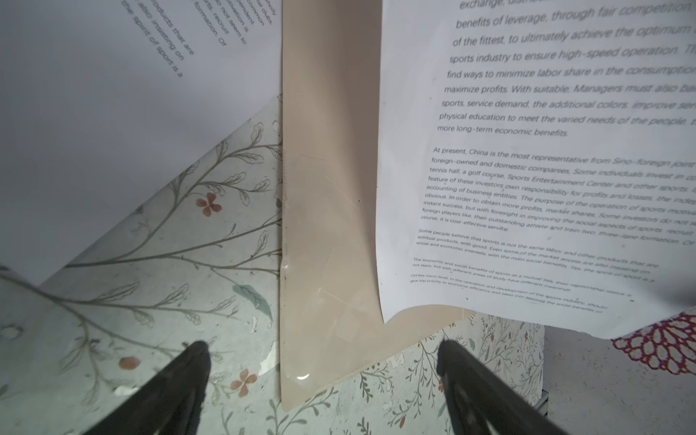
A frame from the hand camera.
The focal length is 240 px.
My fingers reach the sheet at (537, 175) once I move 141 mm to the right, 38 mm up and 91 mm forward.
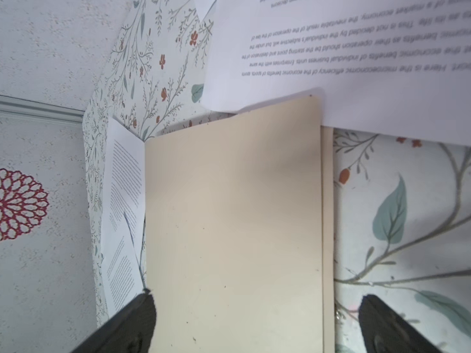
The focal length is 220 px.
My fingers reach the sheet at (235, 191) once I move 16 mm to the left, 4 mm up and 92 mm forward.
